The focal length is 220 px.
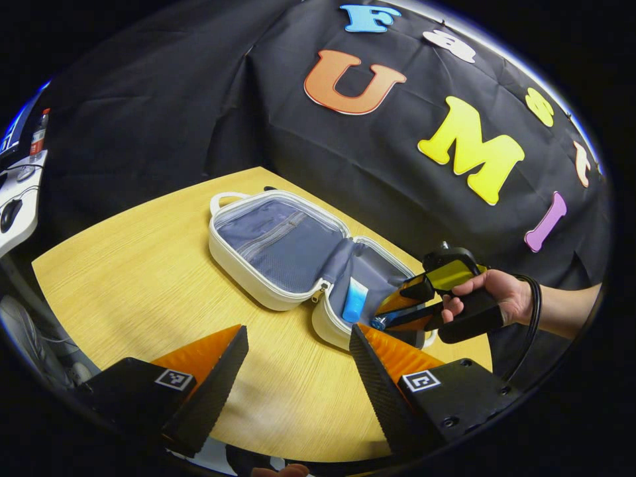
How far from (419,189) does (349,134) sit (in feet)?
0.960

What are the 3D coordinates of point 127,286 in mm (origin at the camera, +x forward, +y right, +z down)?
(195, -259, 74)

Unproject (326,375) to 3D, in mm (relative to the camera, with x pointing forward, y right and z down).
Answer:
(241, 16, 220)

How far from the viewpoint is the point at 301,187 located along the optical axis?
0.718 meters

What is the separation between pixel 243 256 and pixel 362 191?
490 millimetres

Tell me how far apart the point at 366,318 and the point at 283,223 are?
26.0 centimetres

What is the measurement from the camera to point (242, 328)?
0.129 m

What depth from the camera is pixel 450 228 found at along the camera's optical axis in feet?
2.062

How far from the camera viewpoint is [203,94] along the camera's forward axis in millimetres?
477

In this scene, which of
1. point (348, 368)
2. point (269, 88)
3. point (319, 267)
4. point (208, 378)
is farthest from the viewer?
point (269, 88)

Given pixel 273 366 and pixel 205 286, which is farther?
pixel 205 286

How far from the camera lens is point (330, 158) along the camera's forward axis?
63.9cm

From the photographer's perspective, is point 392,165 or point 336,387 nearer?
point 336,387

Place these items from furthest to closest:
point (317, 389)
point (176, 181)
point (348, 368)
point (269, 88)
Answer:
1. point (176, 181)
2. point (269, 88)
3. point (348, 368)
4. point (317, 389)

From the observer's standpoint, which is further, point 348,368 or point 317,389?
point 348,368

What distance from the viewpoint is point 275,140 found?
2.128 ft

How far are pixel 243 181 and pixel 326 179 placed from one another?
269 millimetres

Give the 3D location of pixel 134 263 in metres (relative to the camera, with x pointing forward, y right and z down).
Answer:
(0.225, -0.272, 0.041)

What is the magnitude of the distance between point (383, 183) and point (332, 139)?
22.7cm

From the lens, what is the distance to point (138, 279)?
212 mm

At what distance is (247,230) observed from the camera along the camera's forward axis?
1.148 feet

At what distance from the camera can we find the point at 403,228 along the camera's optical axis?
2.246ft

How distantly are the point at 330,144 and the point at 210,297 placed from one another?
59.5 cm
